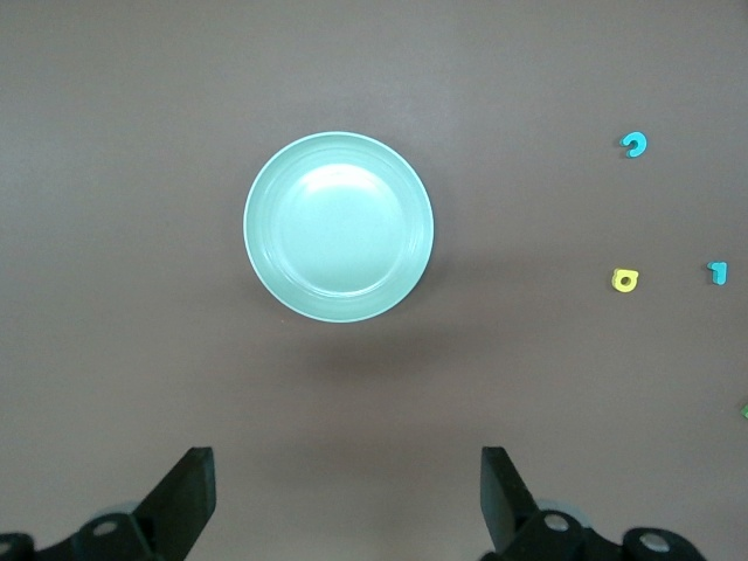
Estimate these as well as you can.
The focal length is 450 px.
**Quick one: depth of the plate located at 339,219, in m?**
0.49 m from the camera.

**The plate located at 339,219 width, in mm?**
My estimate is 196 mm.

